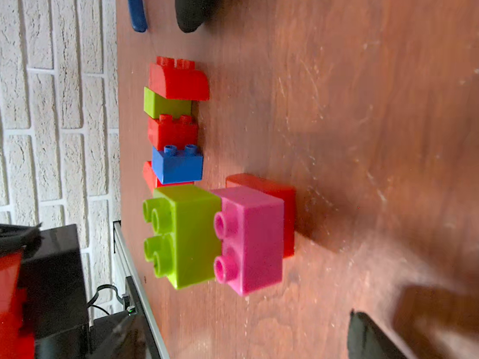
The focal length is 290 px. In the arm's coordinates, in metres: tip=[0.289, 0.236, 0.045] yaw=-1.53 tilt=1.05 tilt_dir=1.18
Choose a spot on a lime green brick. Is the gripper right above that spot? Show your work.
Lime green brick: at (184, 233)
Going straight down, the gripper lands at: (331, 298)
Gap right in the picture: about -0.027 m
Gap up in the picture: about 0.025 m
Picture right, in the arm's axes = (cos(yaw), sin(yaw)) = (cos(-1.53), sin(-1.53)) = (0.041, -0.999)
Picture up, in the arm's axes = (-sin(yaw), cos(yaw)) = (0.999, 0.041)
Move = gap right * picture right + gap up * picture up = -0.027 * (0.041, -0.999) + 0.025 * (0.999, 0.041) = (0.024, 0.028) m
Target = tip + move = (0.289, 0.236) + (0.024, 0.028) = (0.313, 0.264) m
Distance to move = sqrt(0.024^2 + 0.028^2) = 0.037 m
Lined up (within 0.02 m)? 0.037 >= 0.02, so no
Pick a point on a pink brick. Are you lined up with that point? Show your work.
Pink brick: at (252, 238)
Going straight down, the gripper lands at: (331, 298)
Gap right in the picture: about -0.009 m
Gap up in the picture: about 0.025 m
Picture right, in the arm's axes = (cos(yaw), sin(yaw)) = (cos(-1.53), sin(-1.53)) = (0.041, -0.999)
Picture up, in the arm's axes = (-sin(yaw), cos(yaw)) = (0.999, 0.041)
Move = gap right * picture right + gap up * picture up = -0.009 * (0.041, -0.999) + 0.025 * (0.999, 0.041) = (0.025, 0.010) m
Target = tip + move = (0.289, 0.236) + (0.025, 0.010) = (0.314, 0.246) m
Distance to move = sqrt(0.025^2 + 0.010^2) = 0.027 m
Lined up (within 0.02 m)? 0.027 >= 0.02, so no
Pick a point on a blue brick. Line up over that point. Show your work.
Blue brick: at (178, 165)
Going straight down, the gripper lands at: (331, 298)
Gap right in the picture: about -0.132 m
Gap up in the picture: about 0.038 m
Picture right, in the arm's axes = (cos(yaw), sin(yaw)) = (cos(-1.53), sin(-1.53)) = (0.041, -0.999)
Picture up, in the arm's axes = (-sin(yaw), cos(yaw)) = (0.999, 0.041)
Move = gap right * picture right + gap up * picture up = -0.132 * (0.041, -0.999) + 0.038 * (0.999, 0.041) = (0.033, 0.133) m
Target = tip + move = (0.289, 0.236) + (0.033, 0.133) = (0.322, 0.369) m
Distance to move = sqrt(0.033^2 + 0.133^2) = 0.137 m
Already lined up (within 0.02 m)? 0.137 >= 0.02, so no
